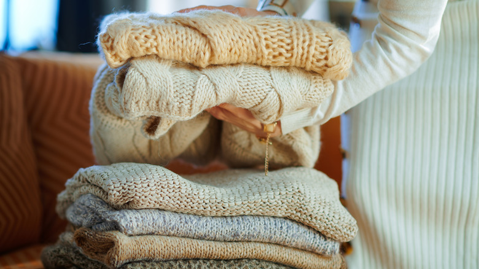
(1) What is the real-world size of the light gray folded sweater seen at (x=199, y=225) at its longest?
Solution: 36.2 centimeters.
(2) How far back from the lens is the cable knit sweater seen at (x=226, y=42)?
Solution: 72.1 centimeters.
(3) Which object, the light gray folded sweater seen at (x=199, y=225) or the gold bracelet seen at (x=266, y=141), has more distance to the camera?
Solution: The gold bracelet.
